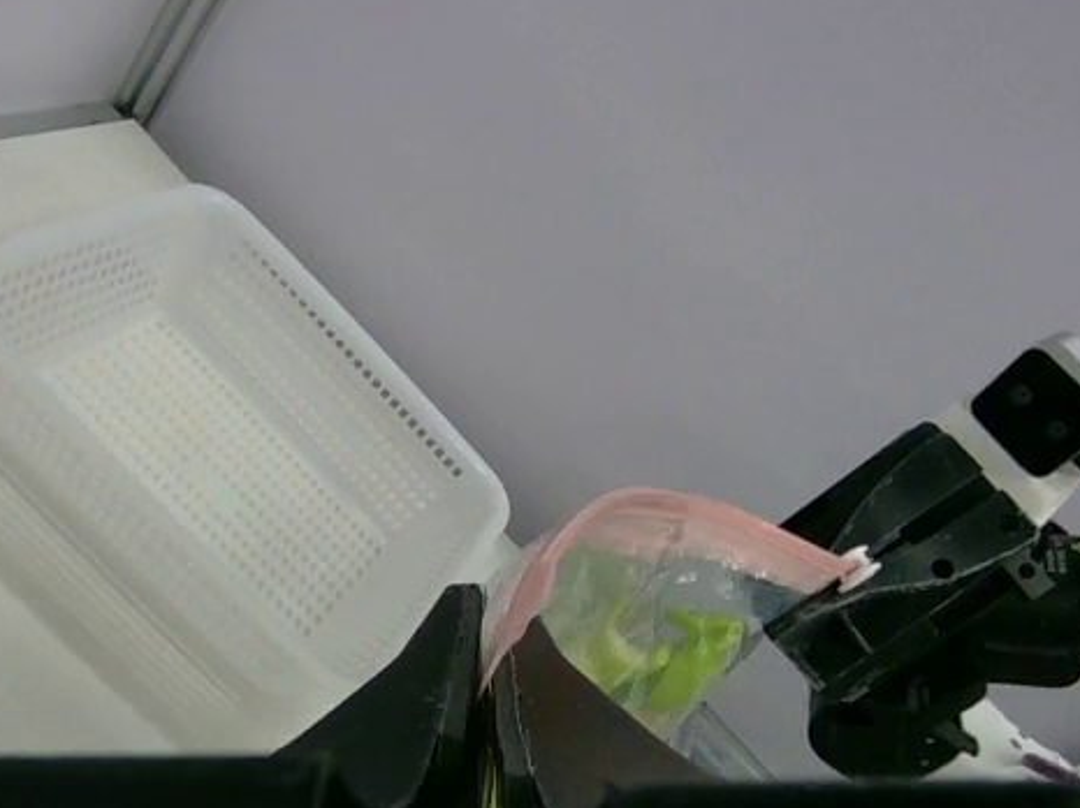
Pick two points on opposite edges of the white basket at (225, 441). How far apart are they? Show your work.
Physical size ≈ 26.4 cm
Edges: (67, 524), (381, 349)
Size in pixels = sqrt((381 - 67)^2 + (524 - 349)^2) = 359 px
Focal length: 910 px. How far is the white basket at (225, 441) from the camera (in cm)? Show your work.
Distance = focal length * physical size / size in pixels = 910 * 26.4 / 359 = 66.9 cm
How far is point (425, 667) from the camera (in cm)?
10.4
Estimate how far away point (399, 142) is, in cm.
79.1
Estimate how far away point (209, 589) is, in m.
0.530
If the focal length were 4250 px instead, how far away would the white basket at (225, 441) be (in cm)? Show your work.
Distance = focal length * physical size / size in pixels = 4250 * 26.4 / 359 = 312.5 cm
